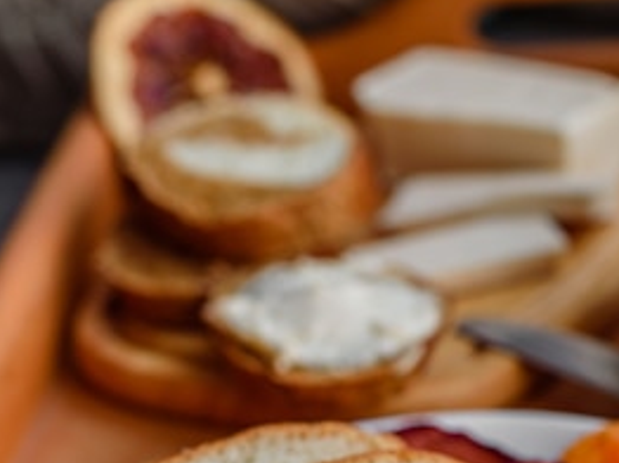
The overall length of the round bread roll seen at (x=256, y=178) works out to 8.2 cm.
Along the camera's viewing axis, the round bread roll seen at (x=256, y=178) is 79.6 cm out.
